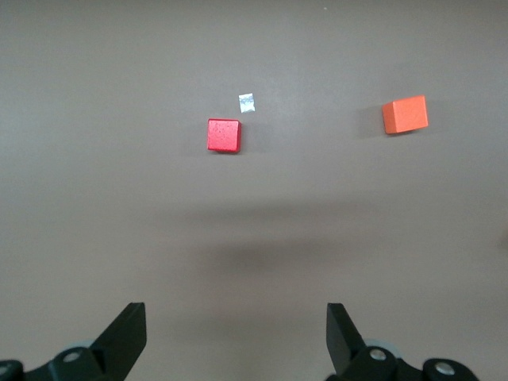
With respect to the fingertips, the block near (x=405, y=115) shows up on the right side of the frame.
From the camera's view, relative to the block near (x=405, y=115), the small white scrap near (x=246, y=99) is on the left.
